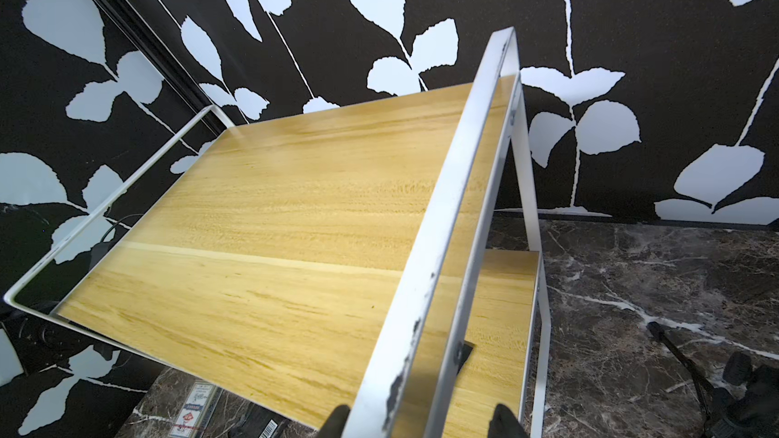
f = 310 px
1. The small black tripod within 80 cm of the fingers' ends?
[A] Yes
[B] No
A
